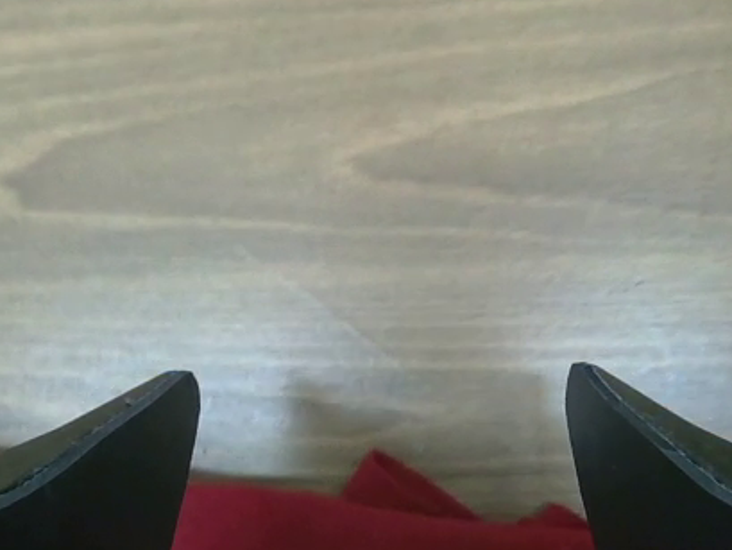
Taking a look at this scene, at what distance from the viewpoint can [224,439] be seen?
0.650 feet

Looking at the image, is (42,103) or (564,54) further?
(42,103)

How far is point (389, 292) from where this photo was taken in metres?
0.198

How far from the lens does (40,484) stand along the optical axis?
0.088m

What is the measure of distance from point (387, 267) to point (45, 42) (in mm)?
130

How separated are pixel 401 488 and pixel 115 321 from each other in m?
0.095

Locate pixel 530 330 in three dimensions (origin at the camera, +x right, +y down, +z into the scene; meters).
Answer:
(0.045, 0.015, 0.191)

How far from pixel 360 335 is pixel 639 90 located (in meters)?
0.105

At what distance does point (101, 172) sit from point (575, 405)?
0.505 feet

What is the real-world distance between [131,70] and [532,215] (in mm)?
129

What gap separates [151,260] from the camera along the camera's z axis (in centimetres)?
21.0

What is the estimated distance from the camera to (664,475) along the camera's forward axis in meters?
0.092

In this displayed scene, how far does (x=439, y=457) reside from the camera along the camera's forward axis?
189mm

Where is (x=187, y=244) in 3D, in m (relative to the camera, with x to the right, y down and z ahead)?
(-0.052, -0.009, 0.209)

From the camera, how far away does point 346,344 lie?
0.198 m

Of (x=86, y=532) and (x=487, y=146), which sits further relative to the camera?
(x=487, y=146)

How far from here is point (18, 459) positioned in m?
0.097

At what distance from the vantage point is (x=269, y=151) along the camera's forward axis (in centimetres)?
21.0

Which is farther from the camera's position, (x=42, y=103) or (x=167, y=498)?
(x=42, y=103)

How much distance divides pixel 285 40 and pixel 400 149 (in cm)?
4.9

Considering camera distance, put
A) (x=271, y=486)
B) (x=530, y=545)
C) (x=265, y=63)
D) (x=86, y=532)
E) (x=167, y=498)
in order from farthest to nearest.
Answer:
(x=265, y=63) → (x=271, y=486) → (x=530, y=545) → (x=167, y=498) → (x=86, y=532)

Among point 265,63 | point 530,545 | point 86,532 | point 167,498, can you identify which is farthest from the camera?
point 265,63

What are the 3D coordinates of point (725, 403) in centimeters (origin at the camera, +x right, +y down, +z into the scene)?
(9.5, 3.4, 18.1)
